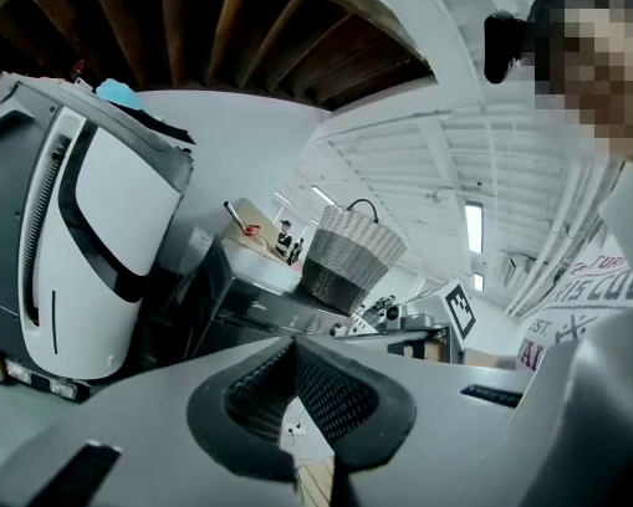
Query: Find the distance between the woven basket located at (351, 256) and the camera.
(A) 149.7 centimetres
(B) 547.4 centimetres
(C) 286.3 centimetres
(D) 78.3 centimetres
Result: D
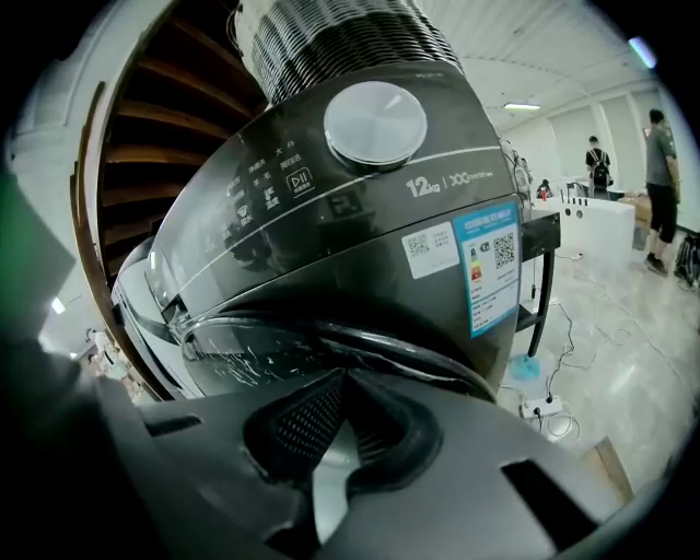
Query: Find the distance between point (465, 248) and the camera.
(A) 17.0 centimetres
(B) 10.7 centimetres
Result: B
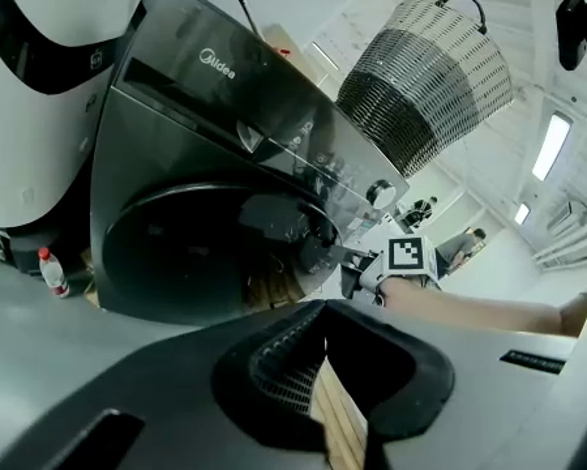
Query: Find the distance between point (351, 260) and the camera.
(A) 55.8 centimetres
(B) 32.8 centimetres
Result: B
